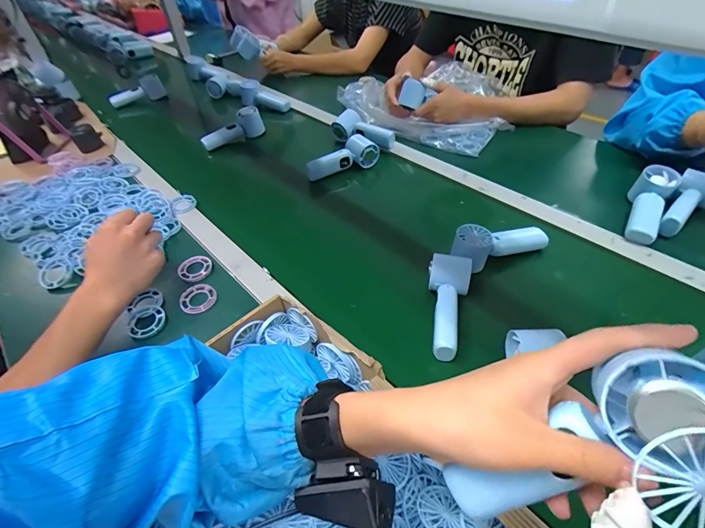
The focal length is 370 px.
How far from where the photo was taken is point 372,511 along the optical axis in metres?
0.227

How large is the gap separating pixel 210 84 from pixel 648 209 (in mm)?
1033

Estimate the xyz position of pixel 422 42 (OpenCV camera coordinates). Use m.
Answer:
(0.203, -0.639, 1.066)

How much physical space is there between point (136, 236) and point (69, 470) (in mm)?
330

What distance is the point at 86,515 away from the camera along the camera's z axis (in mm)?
218

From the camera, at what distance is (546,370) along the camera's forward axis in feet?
0.670

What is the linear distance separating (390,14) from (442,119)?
565mm

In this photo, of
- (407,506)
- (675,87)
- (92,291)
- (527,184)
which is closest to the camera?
(407,506)

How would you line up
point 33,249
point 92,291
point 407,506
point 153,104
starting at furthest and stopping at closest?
1. point 153,104
2. point 33,249
3. point 92,291
4. point 407,506

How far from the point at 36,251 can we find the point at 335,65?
0.967m

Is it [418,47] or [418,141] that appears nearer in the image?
[418,141]

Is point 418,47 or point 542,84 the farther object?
point 418,47

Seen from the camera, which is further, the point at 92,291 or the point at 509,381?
the point at 92,291

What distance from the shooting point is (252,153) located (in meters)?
0.933

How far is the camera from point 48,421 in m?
0.213

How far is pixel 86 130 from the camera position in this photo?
0.795 m

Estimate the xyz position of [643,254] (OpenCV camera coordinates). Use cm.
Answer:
(44.3, -1.5, 56.2)

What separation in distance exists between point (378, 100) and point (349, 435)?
33.53 inches

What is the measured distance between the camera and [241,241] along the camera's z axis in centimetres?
75.6

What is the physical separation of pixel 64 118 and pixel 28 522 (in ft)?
3.207

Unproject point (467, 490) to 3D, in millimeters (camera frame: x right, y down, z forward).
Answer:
(72, 142, 231)

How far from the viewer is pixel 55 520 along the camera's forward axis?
0.671ft

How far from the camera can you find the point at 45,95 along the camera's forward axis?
83.1cm
